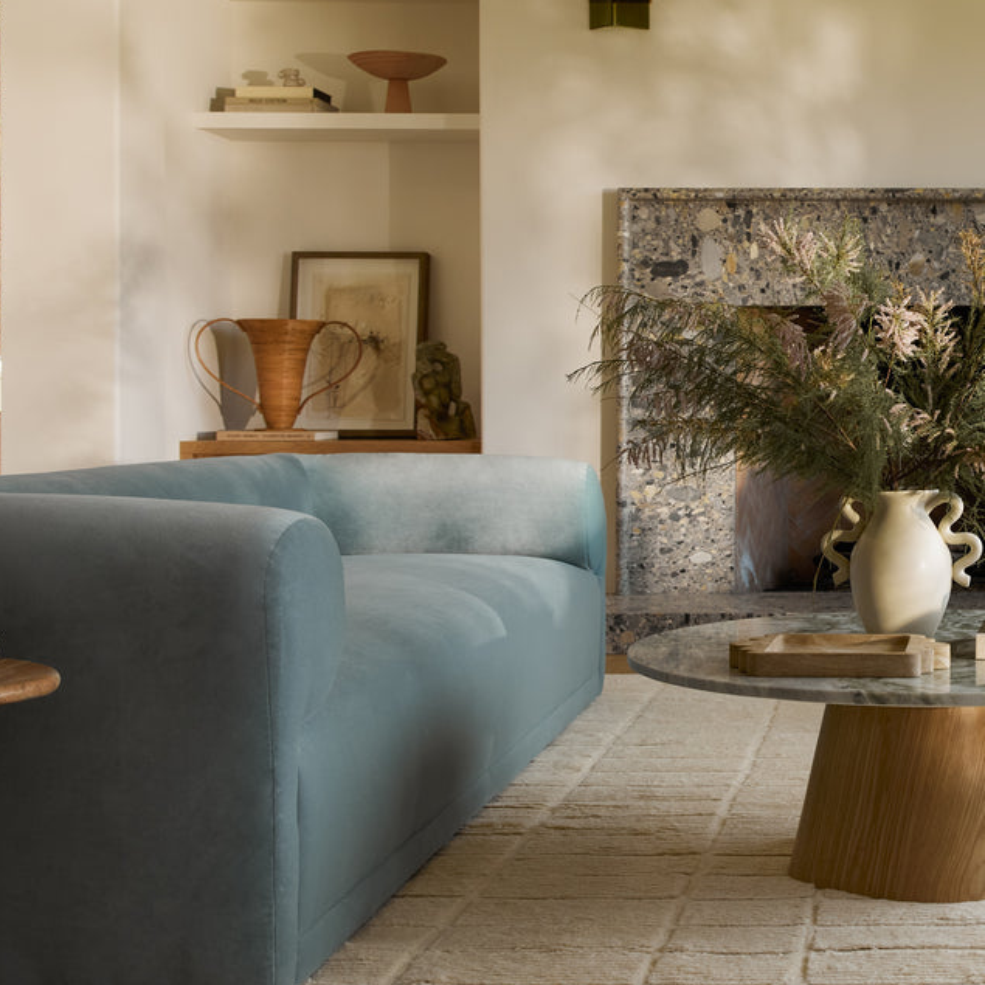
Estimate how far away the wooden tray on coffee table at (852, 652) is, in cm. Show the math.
Edges: (730, 653), (950, 656)
Physical span ≈ 31.7 cm
Span in the image = √((950 − 730)² + (656 − 653)²) = 220 px
Focal length ≈ 1700 px
Depth = focal length × physical span / span in the image = 1700 × 31.7 / 220 = 245.0 cm
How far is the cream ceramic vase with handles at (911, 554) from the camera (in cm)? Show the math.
Edges: (820, 550), (981, 550)
Physical span ≈ 25.6 cm
Span in the image = 981 − 820 = 161 px
Depth = focal length × physical span / span in the image = 1700 × 25.6 / 161 = 270.3 cm
